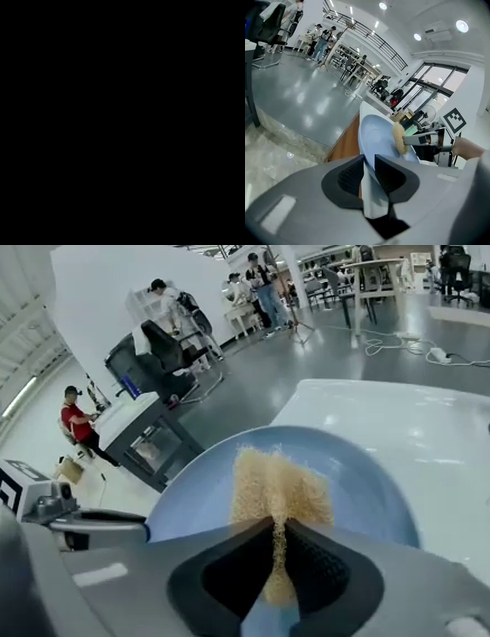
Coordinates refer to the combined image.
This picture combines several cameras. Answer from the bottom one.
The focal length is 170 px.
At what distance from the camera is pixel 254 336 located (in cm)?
323.5

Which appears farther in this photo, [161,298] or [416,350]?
[161,298]

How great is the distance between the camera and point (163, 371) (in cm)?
190.8

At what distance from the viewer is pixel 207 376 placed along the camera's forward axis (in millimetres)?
2533

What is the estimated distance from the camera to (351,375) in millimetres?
1031

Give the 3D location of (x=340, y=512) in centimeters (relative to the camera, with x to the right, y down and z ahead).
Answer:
(7.4, 5.8, 11.5)

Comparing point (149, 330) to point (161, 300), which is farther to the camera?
point (161, 300)

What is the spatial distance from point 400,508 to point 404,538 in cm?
2.0

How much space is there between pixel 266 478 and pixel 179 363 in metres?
1.845

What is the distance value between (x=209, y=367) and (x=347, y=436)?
305.0 centimetres

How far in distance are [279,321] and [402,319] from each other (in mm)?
2131

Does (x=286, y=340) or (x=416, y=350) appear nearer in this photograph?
(x=416, y=350)

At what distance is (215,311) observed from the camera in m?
3.322

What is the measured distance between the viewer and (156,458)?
1.122 meters

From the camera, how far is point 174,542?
7.3cm

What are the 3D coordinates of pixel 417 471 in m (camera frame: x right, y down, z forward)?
(0.162, 0.032, 0.110)

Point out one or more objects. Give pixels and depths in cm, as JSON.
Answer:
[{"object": "sponge", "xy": [277, 487], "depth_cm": 10.8}, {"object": "plate", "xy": [375, 491], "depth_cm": 9.6}]

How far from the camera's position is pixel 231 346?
3.380 metres
